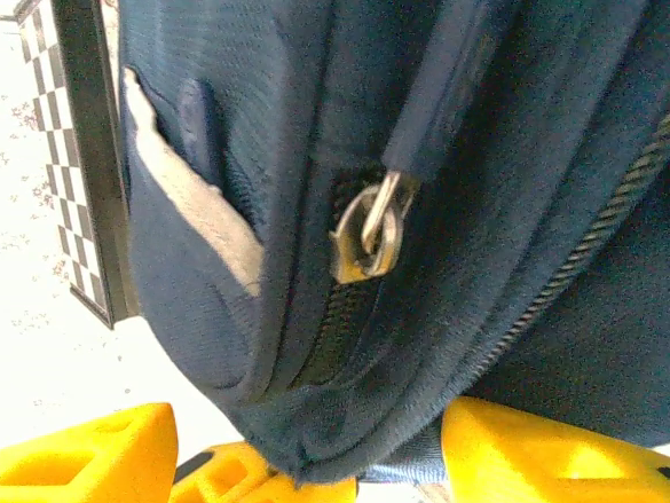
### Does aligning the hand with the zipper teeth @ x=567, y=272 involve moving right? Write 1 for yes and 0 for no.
1

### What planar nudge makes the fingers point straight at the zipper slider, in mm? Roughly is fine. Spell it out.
Six millimetres to the right, then forty-five millimetres up

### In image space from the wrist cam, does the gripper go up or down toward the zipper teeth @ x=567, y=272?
Up

